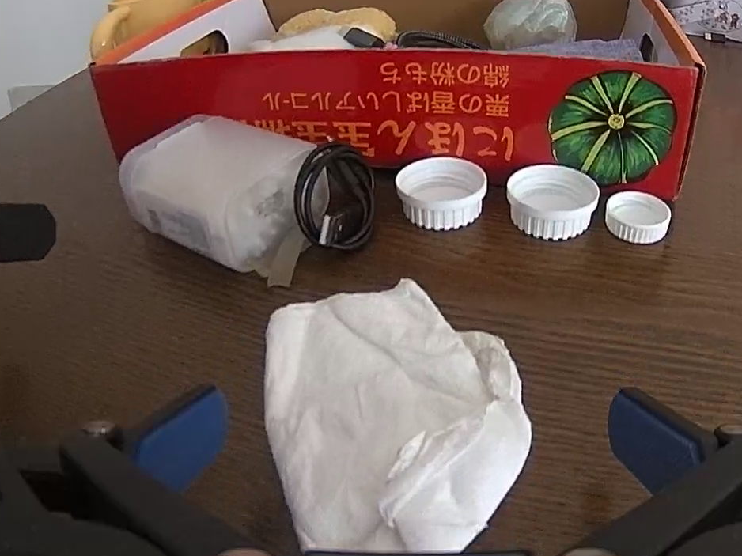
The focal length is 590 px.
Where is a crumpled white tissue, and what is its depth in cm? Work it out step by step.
Position in the image: (395, 418)
Edge pixels: (271, 450), (522, 395)
Apparent size = √((522 − 271)² + (450 − 395)²) = 257 px
True size ≈ 7.6 cm
Distance from the camera = focal length × true size / apparent size = 590 × 7.6 / 257 = 17.4 cm
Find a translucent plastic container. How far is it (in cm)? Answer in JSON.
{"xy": [213, 193], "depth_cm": 23.1}
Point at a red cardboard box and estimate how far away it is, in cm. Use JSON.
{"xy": [339, 100], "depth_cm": 27.4}
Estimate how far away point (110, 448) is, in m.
0.078
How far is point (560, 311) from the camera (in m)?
0.215
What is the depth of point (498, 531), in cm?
14.6
